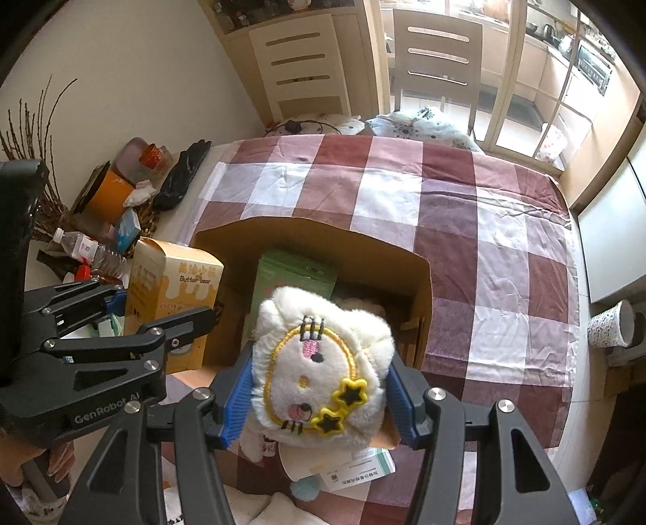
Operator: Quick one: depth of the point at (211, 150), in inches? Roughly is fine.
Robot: 23 in
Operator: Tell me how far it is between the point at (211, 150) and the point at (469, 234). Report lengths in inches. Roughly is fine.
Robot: 26 in
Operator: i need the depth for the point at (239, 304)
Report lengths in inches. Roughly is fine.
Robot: 13 in
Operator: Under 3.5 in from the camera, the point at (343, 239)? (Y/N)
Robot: N
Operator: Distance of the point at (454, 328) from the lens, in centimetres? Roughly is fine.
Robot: 29 cm
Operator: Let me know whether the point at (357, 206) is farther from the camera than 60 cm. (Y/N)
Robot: N
